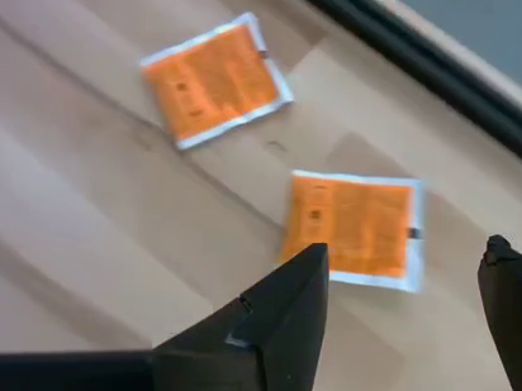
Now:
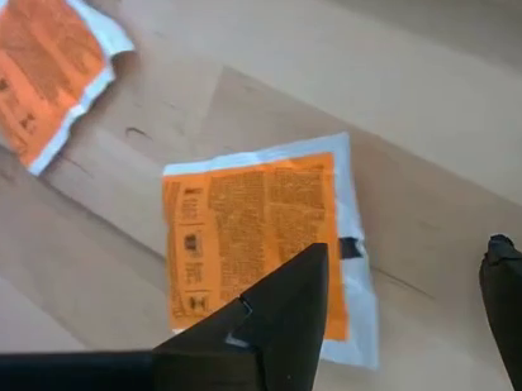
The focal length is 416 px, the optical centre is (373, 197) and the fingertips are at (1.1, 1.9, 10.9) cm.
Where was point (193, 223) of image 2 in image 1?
[319, 204]
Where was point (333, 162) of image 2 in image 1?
[412, 191]
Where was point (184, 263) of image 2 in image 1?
[307, 226]
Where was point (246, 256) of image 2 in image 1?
[351, 228]
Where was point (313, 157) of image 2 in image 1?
[399, 186]
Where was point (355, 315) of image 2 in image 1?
[409, 267]
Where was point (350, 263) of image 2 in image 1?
[412, 241]
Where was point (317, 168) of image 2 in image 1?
[401, 192]
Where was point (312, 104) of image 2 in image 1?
[399, 162]
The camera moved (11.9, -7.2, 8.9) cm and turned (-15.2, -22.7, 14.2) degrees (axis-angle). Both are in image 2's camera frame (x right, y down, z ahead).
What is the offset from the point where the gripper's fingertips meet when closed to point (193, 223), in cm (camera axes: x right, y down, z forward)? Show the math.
Match in image 1: (319, 204)
Lens distortion: small
Corrected for the turn = (319, 204) rotated by (15.2, 22.7, -14.2) degrees = (476, 82)
Parallax in x = 476 - 193 = 283 px
Pixels from centre = 476 - 373 = 103 px
Depth = (focal length × move right - pixels from centre × move ahead) / parallax = (416 × 11.9 - 103 × 8.9) / 283 = (4950.4 - 916.7) / 283 = 4033.7 / 283 = 14.3 cm
Right of the camera = (x - centre x) × depth / focal length = (193 - 373) × 14.3 / 416 = -6.2 cm
Down from the camera = (y - centre y) × depth / focal length = (223 - 197) × 14.3 / 416 = 0.9 cm
From the fingertips = (right, down, depth) - fingertips = (-6.2, 0.9, 14.3) - (1.1, 1.9, 10.9) = (-7.3, -1.0, 3.4) cm
Between the fingers? no
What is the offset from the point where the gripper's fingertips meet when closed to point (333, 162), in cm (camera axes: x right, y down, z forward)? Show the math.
Match in image 1: (412, 191)
Lens distortion: small
Corrected for the turn = (412, 191) rotated by (15.2, 22.7, -14.2) degrees = (582, 34)
Parallax in x = 582 - 333 = 249 px
Pixels from centre = 582 - 373 = 209 px
Depth = (focal length × move right - pixels from centre × move ahead) / parallax = (416 × 11.9 - 209 × 8.9) / 249 = (4950.4 - 1860.1) / 249 = 3090.3 / 249 = 12.4 cm
Right of the camera = (x - centre x) × depth / focal length = (333 - 373) × 12.4 / 416 = -1.2 cm
Down from the camera = (y - centre y) × depth / focal length = (162 - 197) × 12.4 / 416 = -1.0 cm
From the fingertips = (right, down, depth) - fingertips = (-1.2, -1.0, 12.4) - (1.1, 1.9, 10.9) = (-2.3, -2.9, 1.5) cm
Between the fingers? no
